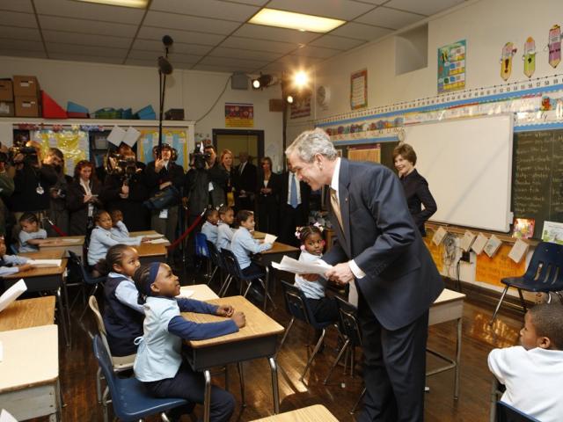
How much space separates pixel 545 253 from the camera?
3.86 meters

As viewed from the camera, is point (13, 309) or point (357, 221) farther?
point (13, 309)

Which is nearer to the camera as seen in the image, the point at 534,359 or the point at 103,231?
the point at 534,359

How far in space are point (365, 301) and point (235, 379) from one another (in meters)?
1.39

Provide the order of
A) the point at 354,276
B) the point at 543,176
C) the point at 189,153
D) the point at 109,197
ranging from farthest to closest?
the point at 189,153 → the point at 109,197 → the point at 543,176 → the point at 354,276

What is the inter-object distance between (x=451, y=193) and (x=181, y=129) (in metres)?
4.63

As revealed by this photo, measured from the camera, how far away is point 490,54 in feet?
15.1

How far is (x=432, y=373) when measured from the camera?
2.75 meters

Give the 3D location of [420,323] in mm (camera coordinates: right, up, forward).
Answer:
(624, -502, 1963)

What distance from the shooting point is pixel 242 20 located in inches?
213

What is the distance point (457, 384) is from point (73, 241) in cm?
371

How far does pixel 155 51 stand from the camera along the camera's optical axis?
686cm

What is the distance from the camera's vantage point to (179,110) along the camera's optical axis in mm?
7691

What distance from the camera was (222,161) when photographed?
6.43 metres

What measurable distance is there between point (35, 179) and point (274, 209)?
11.4 ft

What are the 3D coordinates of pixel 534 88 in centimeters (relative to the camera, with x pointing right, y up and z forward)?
(241, 117, 418)

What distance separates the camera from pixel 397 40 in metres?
5.89

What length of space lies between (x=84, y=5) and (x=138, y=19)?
0.66m

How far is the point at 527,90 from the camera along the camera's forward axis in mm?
4242

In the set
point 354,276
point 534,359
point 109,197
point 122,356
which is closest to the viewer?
point 534,359

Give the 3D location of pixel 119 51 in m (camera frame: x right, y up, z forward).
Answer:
(-2.53, 2.49, 6.83)

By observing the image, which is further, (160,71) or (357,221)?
(160,71)

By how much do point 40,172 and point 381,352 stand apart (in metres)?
4.63
